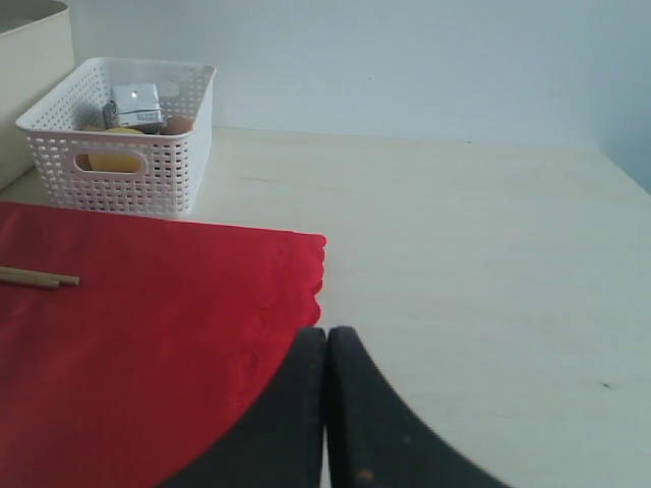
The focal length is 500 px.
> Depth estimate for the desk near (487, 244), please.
0.49 m.
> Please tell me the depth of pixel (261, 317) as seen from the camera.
0.37 m.
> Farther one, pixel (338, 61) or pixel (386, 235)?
Pixel (338, 61).
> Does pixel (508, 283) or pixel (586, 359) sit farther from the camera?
Pixel (508, 283).
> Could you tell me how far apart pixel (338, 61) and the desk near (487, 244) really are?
0.30 m.
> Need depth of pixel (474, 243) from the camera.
0.49 m.
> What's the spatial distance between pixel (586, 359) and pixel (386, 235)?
0.20 m.
